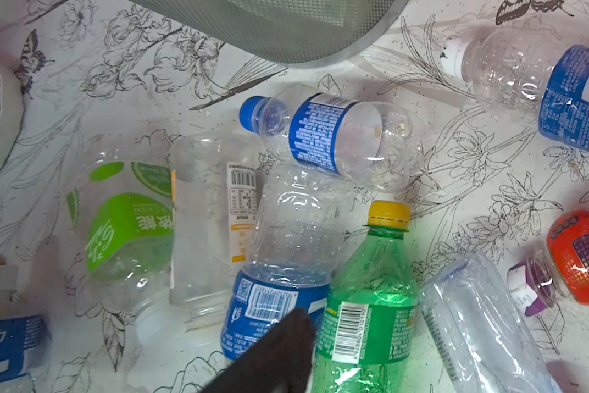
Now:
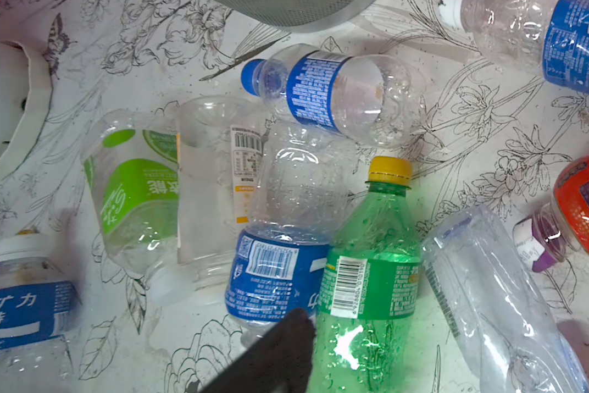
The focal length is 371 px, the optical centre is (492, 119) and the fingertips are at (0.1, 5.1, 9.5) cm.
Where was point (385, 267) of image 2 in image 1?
[385, 312]
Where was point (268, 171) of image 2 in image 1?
[270, 214]
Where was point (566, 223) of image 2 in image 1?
[557, 271]
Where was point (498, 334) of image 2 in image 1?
[490, 374]
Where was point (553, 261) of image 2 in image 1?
[544, 306]
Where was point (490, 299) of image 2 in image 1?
[483, 340]
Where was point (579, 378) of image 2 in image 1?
out of view
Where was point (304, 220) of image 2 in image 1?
[303, 262]
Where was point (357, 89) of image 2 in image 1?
[357, 131]
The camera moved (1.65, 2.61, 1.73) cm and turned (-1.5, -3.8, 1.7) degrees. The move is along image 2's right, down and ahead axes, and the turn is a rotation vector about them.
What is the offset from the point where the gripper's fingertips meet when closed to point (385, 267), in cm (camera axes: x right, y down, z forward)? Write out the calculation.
Same point in image 1: (385, 312)
Lens distortion: small
With the camera's turn undone = (385, 312) rotated by (1.5, 3.8, -1.7) degrees = (418, 299)
Disparity in x = 418 - 385 = 33 px
Pixels from centre = 418 - 492 = -74 px
Depth = (focal length × move right - pixels from centre × move ahead) / disparity = (371 × 1.65 - (-74) × 1.73) / 33 = (612.15 - (-128.02)) / 33 = 740.17 / 33 = 22.4 cm
Right of the camera ≈ -6.5 cm
Down from the camera ≈ 8.3 cm
Offset = (right, down, depth) - fingertips = (-6.5, 8.3, 22.4) - (0.1, 5.1, 9.5) = (-6.6, 3.2, 12.9) cm
If I closed now, would that point be between the fingertips? no
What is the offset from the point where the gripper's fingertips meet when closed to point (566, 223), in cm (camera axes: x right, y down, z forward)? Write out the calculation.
Same point in image 1: (557, 271)
Lens distortion: small, but non-square pixels can throw off triangulation
Depth ≈ 22.1 cm
Right of the camera ≈ 4.4 cm
Down from the camera ≈ 5.8 cm
Offset = (right, down, depth) - fingertips = (4.4, 5.8, 22.1) - (0.1, 5.1, 9.5) = (4.3, 0.7, 12.6) cm
If I closed now, would that point be between the fingertips? no
